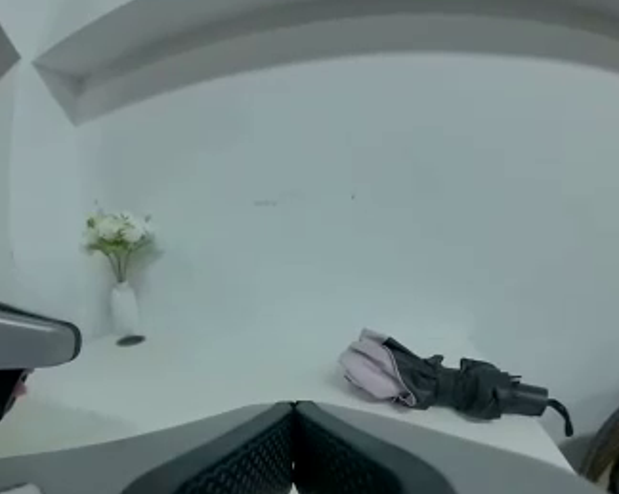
real distance the surface at x=398, y=98 to the umbrella located at x=444, y=380: 48.2 cm
viewer distance to the surface at x=469, y=290: 50.8 cm
deeper of the umbrella located at x=444, y=380 and the surface at x=398, y=98: the surface at x=398, y=98
the surface at x=463, y=90 distance to camera: 48.3 cm
lens-to-surface at x=226, y=69 distance: 56.0 cm
